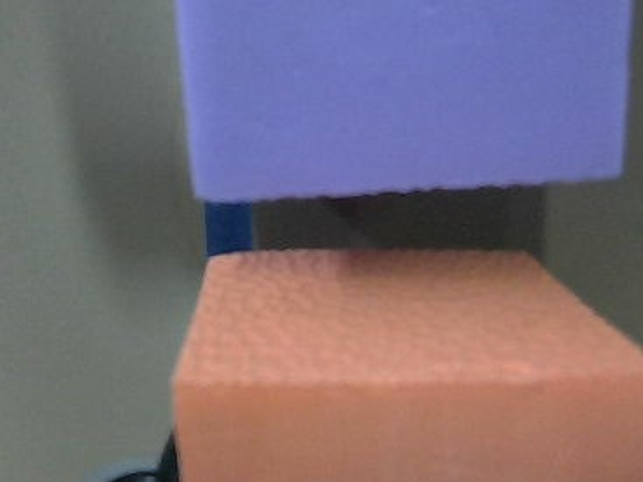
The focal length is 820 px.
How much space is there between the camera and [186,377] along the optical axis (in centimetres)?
9.5

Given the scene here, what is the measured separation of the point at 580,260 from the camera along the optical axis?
0.179m

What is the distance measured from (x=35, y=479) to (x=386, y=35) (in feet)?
0.486

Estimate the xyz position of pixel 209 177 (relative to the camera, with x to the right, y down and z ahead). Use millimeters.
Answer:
(-15, -9, 111)

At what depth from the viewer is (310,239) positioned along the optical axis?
0.179 metres

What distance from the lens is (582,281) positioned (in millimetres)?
181

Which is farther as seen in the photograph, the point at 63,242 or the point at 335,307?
the point at 63,242

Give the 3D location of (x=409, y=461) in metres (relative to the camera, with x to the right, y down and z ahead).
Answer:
(0.010, 0.026, 0.097)

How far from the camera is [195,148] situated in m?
0.110

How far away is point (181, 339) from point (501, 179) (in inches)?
3.95

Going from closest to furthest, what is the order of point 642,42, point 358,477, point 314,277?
point 358,477 < point 314,277 < point 642,42

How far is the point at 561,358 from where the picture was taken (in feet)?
0.328

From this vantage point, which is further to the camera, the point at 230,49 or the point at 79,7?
the point at 79,7

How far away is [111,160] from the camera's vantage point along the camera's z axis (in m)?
0.175

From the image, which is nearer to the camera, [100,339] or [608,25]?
[608,25]

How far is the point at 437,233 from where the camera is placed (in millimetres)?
178

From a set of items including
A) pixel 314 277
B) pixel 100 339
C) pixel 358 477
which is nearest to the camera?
pixel 358 477

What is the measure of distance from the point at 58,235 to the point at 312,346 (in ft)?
0.319

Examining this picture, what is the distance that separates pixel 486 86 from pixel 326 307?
38 millimetres

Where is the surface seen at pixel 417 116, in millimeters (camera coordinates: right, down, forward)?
(13, -16, 107)

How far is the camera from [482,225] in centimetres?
17.7

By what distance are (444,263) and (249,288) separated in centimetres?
3.5

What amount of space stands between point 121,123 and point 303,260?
0.058 meters
